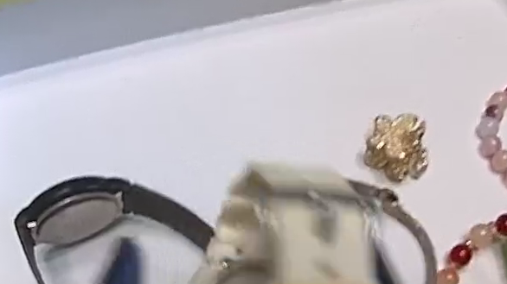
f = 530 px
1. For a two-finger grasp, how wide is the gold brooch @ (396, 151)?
22 millimeters.
